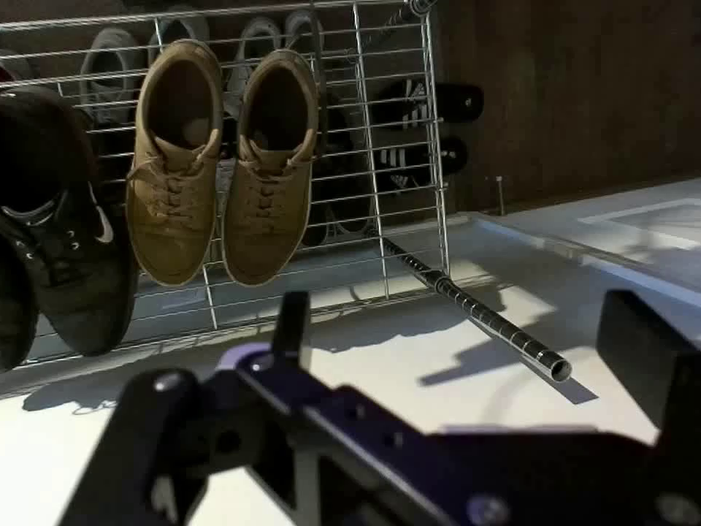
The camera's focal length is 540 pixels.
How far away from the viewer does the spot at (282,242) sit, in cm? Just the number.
65.5
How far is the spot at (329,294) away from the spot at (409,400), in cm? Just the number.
36.0
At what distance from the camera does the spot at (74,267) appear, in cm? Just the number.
59.0
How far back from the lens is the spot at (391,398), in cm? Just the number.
54.9
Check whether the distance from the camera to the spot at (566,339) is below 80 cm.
Yes.
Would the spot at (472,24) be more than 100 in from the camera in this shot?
No.
